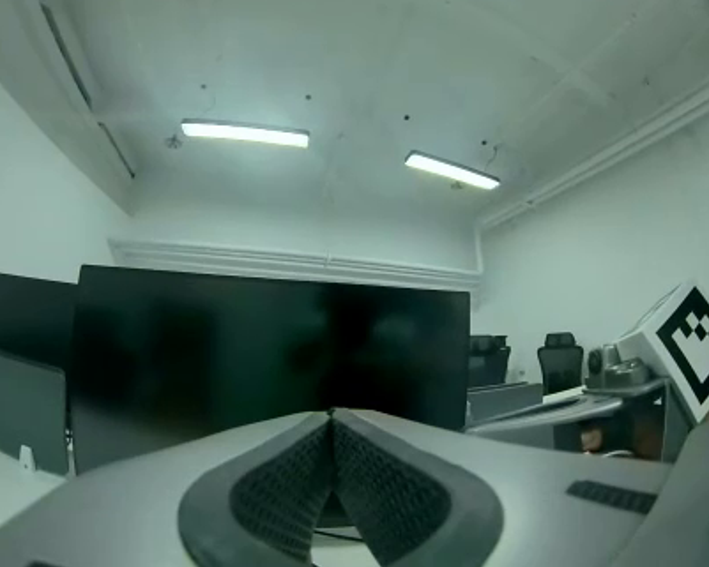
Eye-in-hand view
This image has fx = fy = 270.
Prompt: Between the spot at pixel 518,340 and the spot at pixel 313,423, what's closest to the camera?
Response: the spot at pixel 313,423

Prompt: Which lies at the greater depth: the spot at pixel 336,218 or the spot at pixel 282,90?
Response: the spot at pixel 336,218

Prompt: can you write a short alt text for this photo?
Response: a gripper's view of an office desk with a dark screen, chairs in the background and two lights on the ceiling.

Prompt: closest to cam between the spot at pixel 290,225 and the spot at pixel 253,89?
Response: the spot at pixel 253,89

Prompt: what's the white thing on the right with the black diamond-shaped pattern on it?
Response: a box with a printed marker

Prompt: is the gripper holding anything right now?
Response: no, it looks empty

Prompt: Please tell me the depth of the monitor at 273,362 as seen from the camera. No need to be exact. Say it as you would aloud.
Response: thirty-three centimetres

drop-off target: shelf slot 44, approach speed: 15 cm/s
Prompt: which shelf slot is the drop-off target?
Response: shelf slot 44

